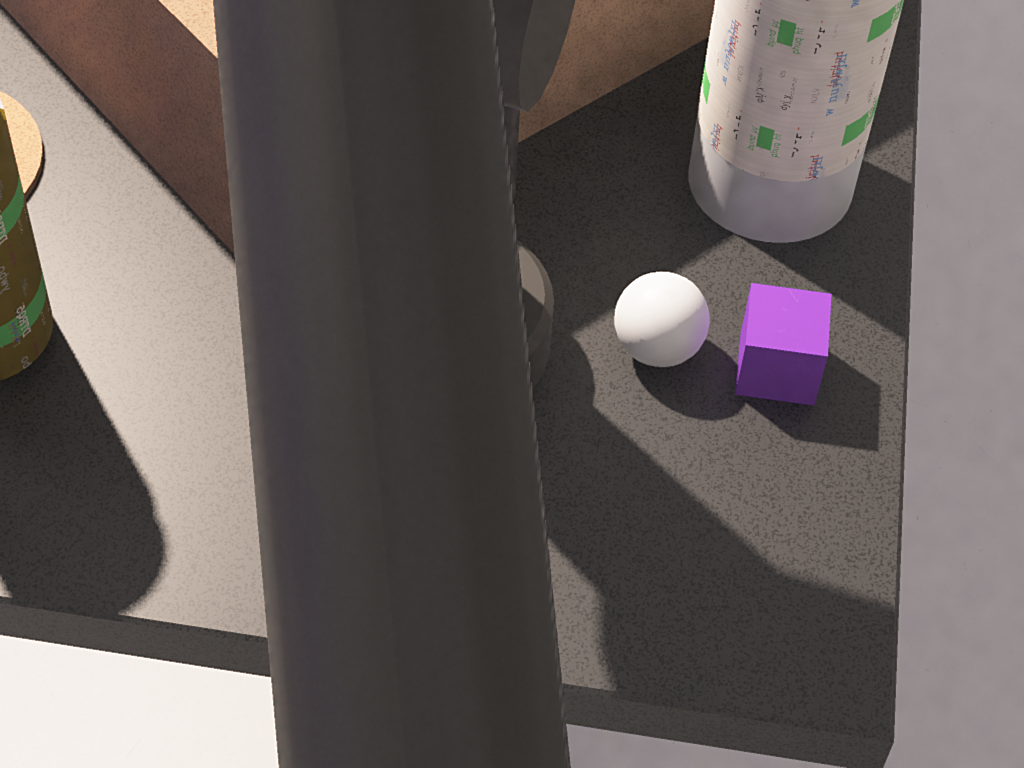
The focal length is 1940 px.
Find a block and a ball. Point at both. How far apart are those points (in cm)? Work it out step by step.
Block: pixel (783, 344), depth ≈ 79.2 cm
Ball: pixel (662, 319), depth ≈ 79.5 cm
Difference across the image ≈ 5.0 cm
Depth difference = 79.5 − 79.2 = 0.3 cm
Total distance = √(difference across the image² + depth difference²) = √(5.0² + 0.3²) = 5.0 cm
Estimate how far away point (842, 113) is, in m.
0.811
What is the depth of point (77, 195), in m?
0.872
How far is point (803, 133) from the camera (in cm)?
81.6
